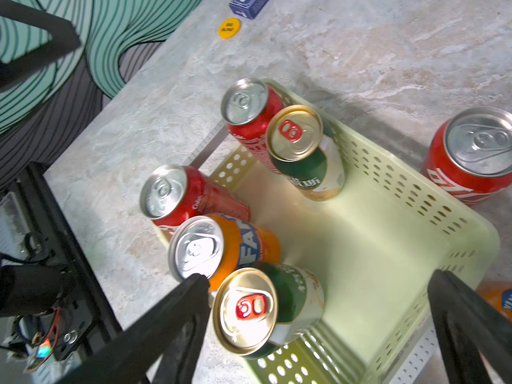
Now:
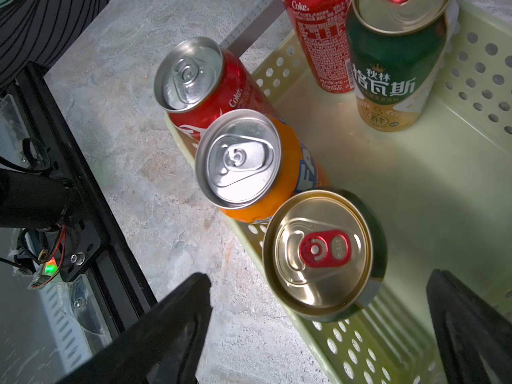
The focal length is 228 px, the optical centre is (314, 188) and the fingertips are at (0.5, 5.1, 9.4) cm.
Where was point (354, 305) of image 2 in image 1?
[270, 344]
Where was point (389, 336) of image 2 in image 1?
[333, 369]
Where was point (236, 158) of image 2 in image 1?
[194, 250]
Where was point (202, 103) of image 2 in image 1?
[173, 210]
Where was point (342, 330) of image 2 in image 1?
[287, 366]
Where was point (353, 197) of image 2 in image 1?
[269, 268]
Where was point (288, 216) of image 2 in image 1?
[229, 287]
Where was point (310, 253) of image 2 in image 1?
[241, 311]
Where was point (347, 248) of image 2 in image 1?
[264, 305]
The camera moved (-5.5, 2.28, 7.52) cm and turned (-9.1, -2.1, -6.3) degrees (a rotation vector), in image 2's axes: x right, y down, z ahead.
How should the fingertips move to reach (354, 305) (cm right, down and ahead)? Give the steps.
Match in image 1: (270, 344)
Lens distortion: small
With the camera's turn undone = (270, 344) rotated by (9.1, 2.1, 6.3) degrees = (269, 290)
Disparity in x = 269 - 354 = -85 px
Pixels from centre = 269 - 314 = -45 px
Depth = (focal length * move right - pixels from centre * move ahead) / disparity = (228 * (-5.5) - (-45) * 7.52) / (-85) = (-1254 - (-338.4)) / (-85) = -915.6 / (-85) = 10.8 cm
Right of the camera ≈ 1.9 cm
Down from the camera ≈ 5.1 cm
Offset = (right, down, depth) - fingertips = (1.9, 5.1, 10.8) - (0.5, 5.1, 9.4) = (1.4, 0.0, 1.4) cm
Between the fingers? maybe
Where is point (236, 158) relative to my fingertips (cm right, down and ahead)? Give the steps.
Match in image 1: (194, 250)
Lens distortion: small, but non-square pixels can throw off triangulation
Estimated depth ≈ 13.3 cm
Right of the camera = (x - centre x) * depth / focal length = (236 - 314) * 13.3 / 228 = -4.6 cm
Down from the camera = (y - centre y) * depth / focal length = (158 - 188) * 13.3 / 228 = -1.8 cm
Offset = (right, down, depth) - fingertips = (-4.6, -1.8, 13.3) - (0.5, 5.1, 9.4) = (-5.1, -6.9, 3.9) cm
Between the fingers? no
